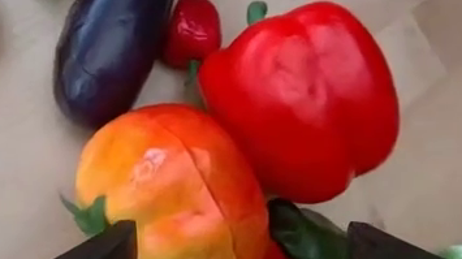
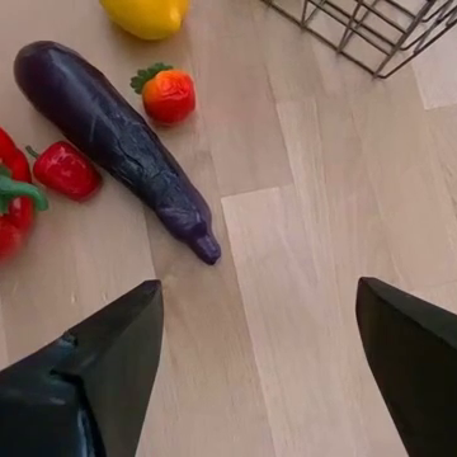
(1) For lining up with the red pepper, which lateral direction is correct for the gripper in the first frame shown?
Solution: Right.
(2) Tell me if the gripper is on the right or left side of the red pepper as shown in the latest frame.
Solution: Right.
